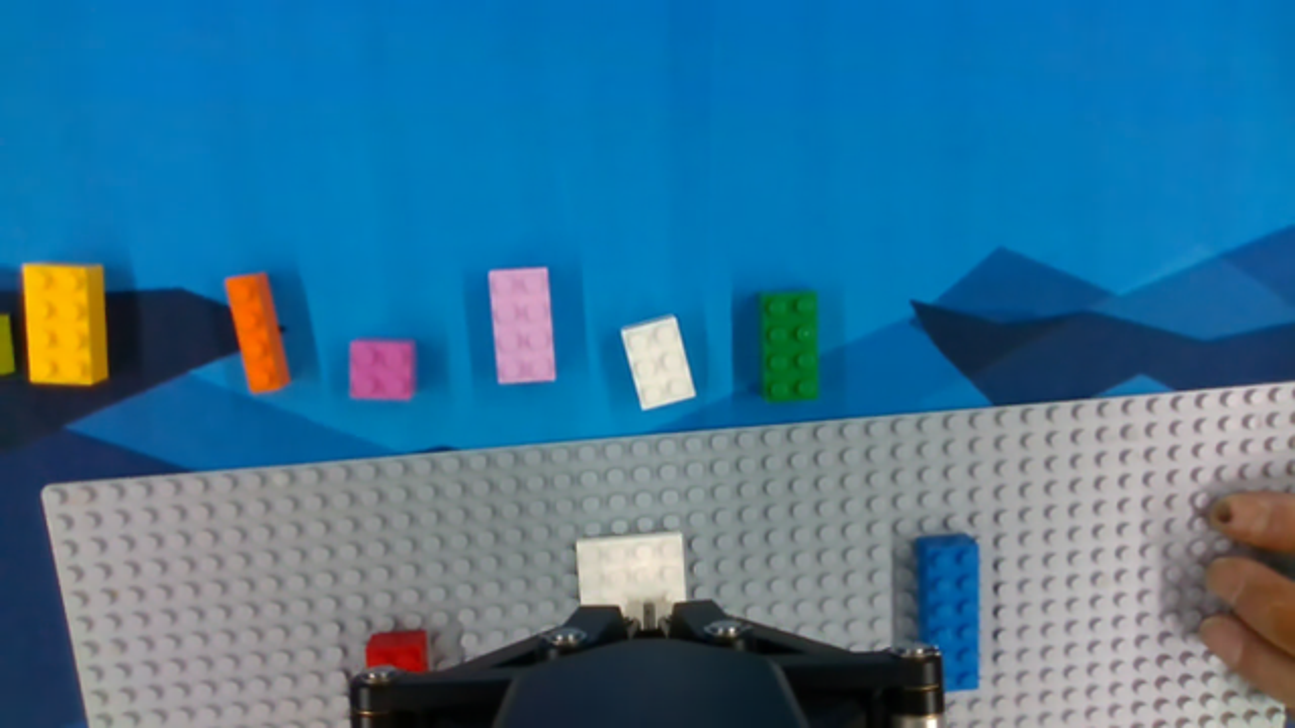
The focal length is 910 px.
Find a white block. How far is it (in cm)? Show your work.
Location: (654, 342)
Endpoints: (648, 323), (668, 403)
Span in pixels = sqrt((668 - 648)^2 + (403 - 323)^2) = 82 px
Actual span: about 2.4 cm
Depth = focal length * actual span / span in pixels = 910 * 2.4 / 82 = 26.6 cm
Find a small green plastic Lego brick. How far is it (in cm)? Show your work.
Location: (790, 310)
Endpoints: (788, 294), (791, 399)
Span in pixels = sqrt((791 - 788)^2 + (399 - 294)^2) = 105 px
Actual span: about 3.1 cm
Depth = focal length * actual span / span in pixels = 910 * 3.1 / 105 = 26.9 cm
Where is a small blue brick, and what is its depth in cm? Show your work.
Location: (945, 553)
Endpoints: (920, 614), (978, 611)
Span in pixels = sqrt((978 - 920)^2 + (614 - 611)^2) = 58 px
Actual span: about 1.7 cm
Depth = focal length * actual span / span in pixels = 910 * 1.7 / 58 = 26.7 cm
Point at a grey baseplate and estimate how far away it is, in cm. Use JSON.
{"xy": [239, 569], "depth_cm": 27.2}
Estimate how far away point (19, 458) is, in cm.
26.3
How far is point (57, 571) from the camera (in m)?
0.269
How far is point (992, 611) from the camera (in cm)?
28.8
